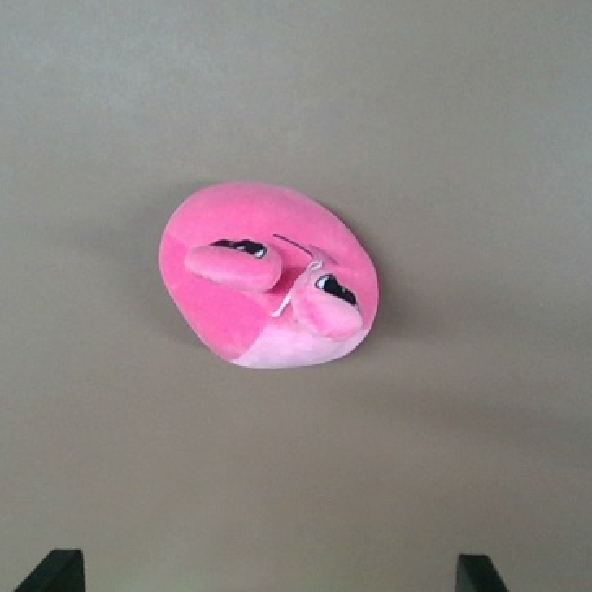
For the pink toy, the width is 18 cm.
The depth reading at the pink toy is 41 cm.
